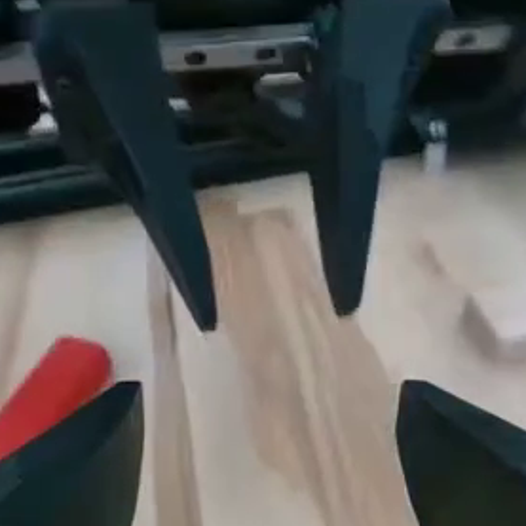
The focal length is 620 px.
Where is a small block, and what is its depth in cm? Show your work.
Location: (517, 318)
Opposite edges: (509, 286), (522, 359)
Size in pixels = sqrt((522 - 509)^2 + (359 - 286)^2) = 74 px
Actual size: about 3.3 cm
Distance = focal length * actual size / size in pixels = 620 * 3.3 / 74 = 27.6 cm
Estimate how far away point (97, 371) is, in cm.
26.6
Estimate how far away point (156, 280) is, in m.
0.322
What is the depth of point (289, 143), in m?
0.364
